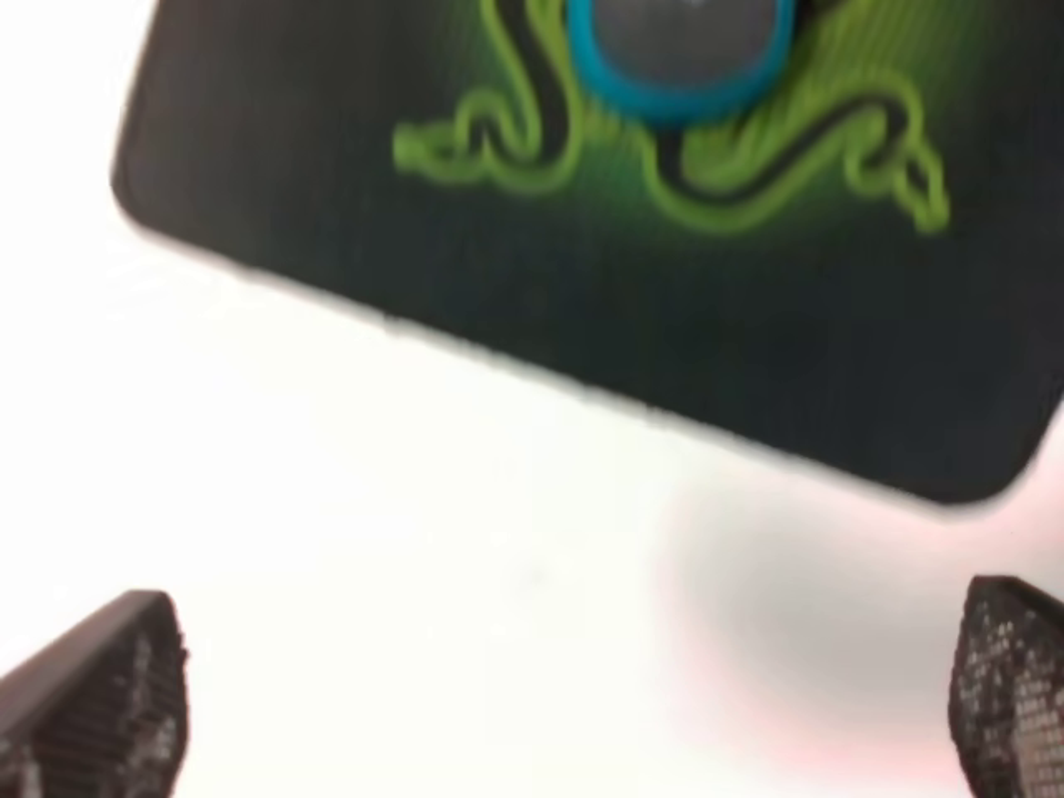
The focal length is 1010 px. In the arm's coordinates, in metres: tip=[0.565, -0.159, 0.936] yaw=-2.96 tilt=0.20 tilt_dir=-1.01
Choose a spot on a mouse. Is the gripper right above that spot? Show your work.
Mouse: at (670, 62)
Spot straight below the gripper: (571, 375)
Gap right in the image ≈ 0.022 m
Gap up in the image ≈ 0.083 m
Image right, in the arm's axes = (cos(yaw), sin(yaw)) = (cos(-2.96), sin(-2.96)) = (-0.984, -0.181)
Image up, in the arm's axes = (-sin(yaw), cos(yaw)) = (0.181, -0.984)
Move = gap right × image right + gap up × image up = 0.022 × (-0.984, -0.181) + 0.083 × (0.181, -0.984) = (-0.007, -0.086) m
New position = tip + move = (0.565, -0.159) + (-0.007, -0.086) = (0.558, -0.245) m
Distance to move = √((-0.007)² + (-0.086)²) = 0.086 m
Lined up (within 0.02 m)? 0.086 ≥ 0.02, so no
